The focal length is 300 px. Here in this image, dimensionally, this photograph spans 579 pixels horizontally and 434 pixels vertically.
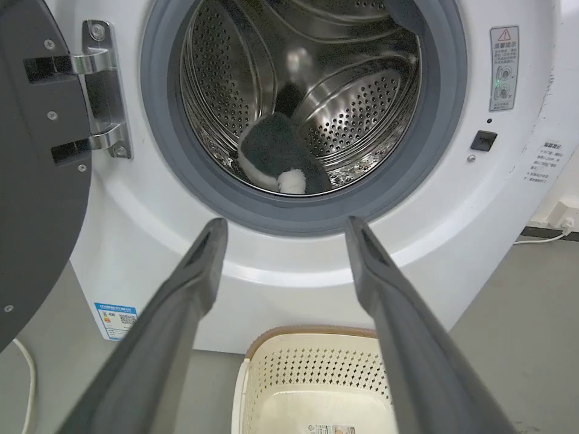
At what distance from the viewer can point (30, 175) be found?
249mm

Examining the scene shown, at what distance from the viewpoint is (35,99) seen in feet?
0.760

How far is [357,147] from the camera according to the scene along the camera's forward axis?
723 mm

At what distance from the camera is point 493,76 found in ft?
0.919

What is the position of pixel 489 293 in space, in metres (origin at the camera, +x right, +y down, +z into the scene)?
(0.538, 0.209, 0.787)

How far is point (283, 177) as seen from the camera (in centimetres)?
54.3

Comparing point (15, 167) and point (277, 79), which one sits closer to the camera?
point (15, 167)

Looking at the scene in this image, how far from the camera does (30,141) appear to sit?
239mm

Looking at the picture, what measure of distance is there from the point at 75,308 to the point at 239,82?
1.944ft

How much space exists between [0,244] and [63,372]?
15.28 inches

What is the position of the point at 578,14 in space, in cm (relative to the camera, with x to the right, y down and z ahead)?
(24.9, -17.4, 23.0)

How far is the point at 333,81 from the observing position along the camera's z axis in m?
0.649

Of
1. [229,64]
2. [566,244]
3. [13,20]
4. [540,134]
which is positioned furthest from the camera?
[566,244]

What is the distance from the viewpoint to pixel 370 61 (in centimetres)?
62.4

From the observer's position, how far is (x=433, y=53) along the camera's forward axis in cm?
28.0

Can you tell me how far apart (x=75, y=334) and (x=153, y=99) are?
51.4 cm

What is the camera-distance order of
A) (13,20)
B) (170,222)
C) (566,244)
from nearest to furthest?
(13,20), (170,222), (566,244)

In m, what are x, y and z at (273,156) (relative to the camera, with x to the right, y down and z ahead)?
(-0.032, -0.113, 0.548)

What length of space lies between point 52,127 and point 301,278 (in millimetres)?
337

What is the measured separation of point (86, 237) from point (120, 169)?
0.379ft

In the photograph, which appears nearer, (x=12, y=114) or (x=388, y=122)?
(x=12, y=114)

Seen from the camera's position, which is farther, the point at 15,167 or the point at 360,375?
the point at 360,375

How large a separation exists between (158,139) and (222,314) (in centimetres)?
29.1
